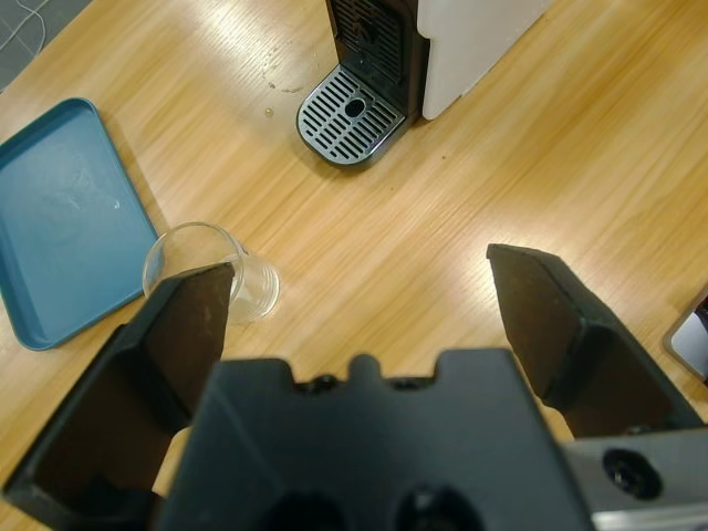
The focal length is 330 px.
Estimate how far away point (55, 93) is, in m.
0.358
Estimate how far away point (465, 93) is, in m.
0.311
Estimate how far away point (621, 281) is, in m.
0.277
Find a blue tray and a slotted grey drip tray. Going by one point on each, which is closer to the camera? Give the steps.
Blue tray: at (77, 232), depth ≈ 33.2 cm
Slotted grey drip tray: at (347, 122), depth ≈ 29.5 cm
Comparison: 29.5 < 33.2
Closer to the camera: slotted grey drip tray
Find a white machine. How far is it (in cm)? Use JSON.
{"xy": [414, 55], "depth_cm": 22.6}
